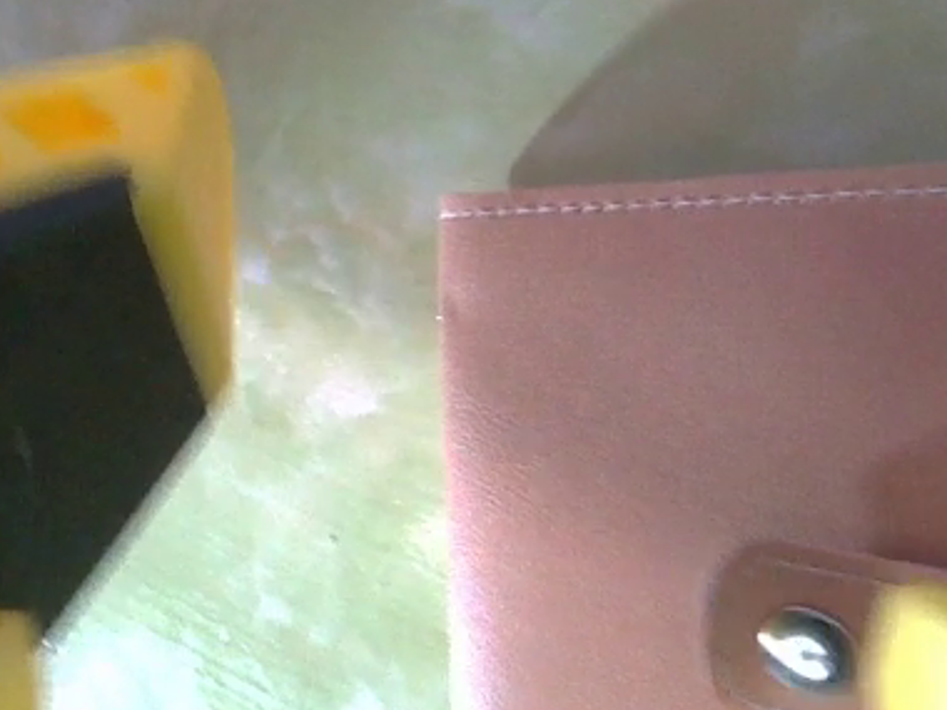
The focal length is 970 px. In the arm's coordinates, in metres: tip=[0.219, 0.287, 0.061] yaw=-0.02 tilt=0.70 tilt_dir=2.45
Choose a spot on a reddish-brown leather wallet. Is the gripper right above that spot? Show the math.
Reddish-brown leather wallet: at (743, 399)
Spot straight below the gripper: (637, 527)
Error right in the picture ≈ 0.015 m
Error up in the picture ≈ 0.018 m
Picture right, in the arm's axes = (cos(yaw), sin(yaw)) = (cos(-0.02), sin(-0.02)) = (1.000, -0.020)
Picture up, in the arm's axes = (-sin(yaw), cos(yaw)) = (0.020, 1.000)
Move = error right * picture right + error up * picture up = 0.015 * (1.000, -0.020) + 0.018 * (0.020, 1.000) = (0.015, 0.018) m
Goal = tip + move = (0.219, 0.287) + (0.015, 0.018) = (0.234, 0.305) m
Distance to move = sqrt(0.015^2 + 0.018^2) = 0.023 m
Lined up (within 0.02 m)? 0.023 >= 0.02, so no
